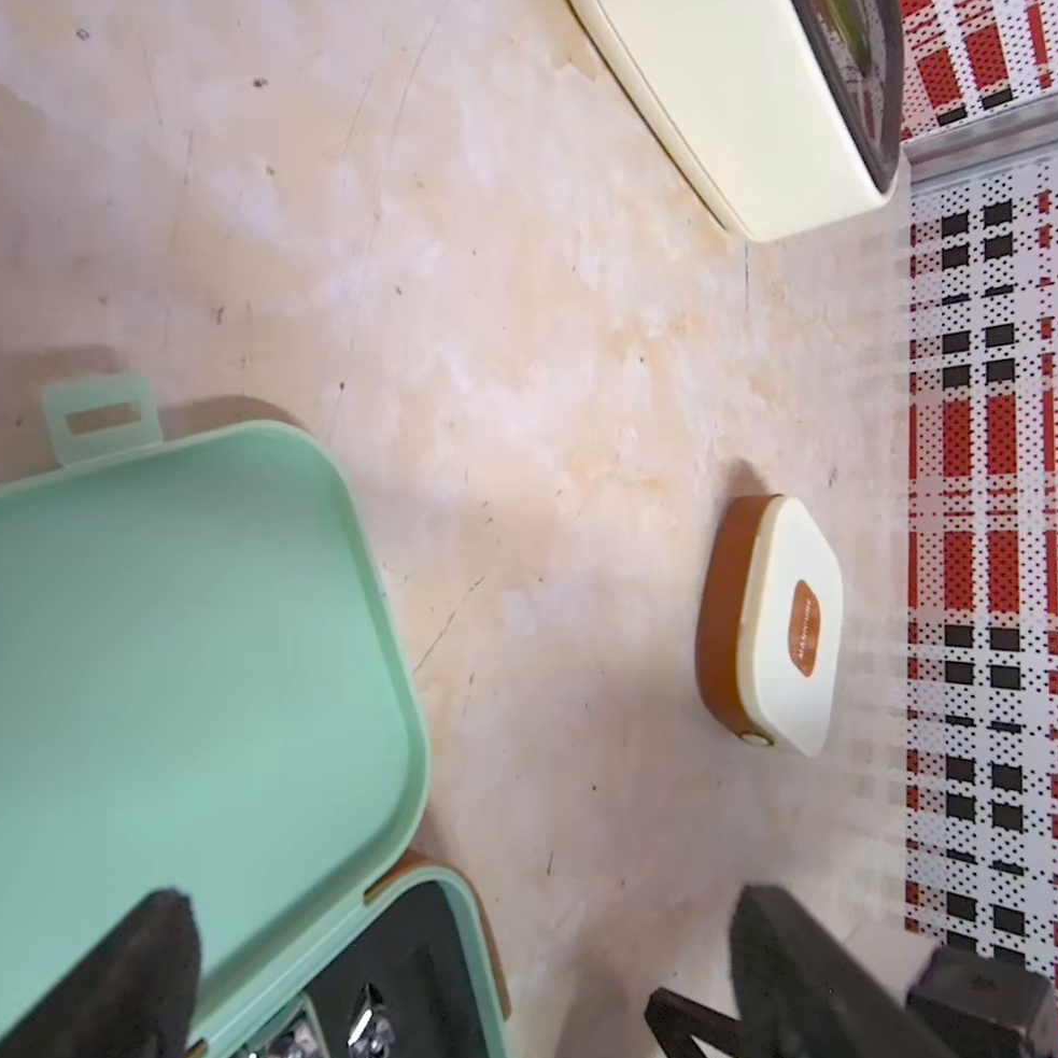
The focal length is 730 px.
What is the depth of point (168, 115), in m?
0.157
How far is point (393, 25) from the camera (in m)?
0.205
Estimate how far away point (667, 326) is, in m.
0.318
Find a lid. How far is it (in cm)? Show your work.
Pixel: (117, 673)
Edge pixels: (35, 478), (258, 990)
Span in the image = √((258 − 35)² + (990 − 478)²) = 558 px
Real span ≈ 10.7 cm
Distance from the camera = focal length × real span ÷ span in the image = 730 × 10.7 ÷ 558 = 14.0 cm
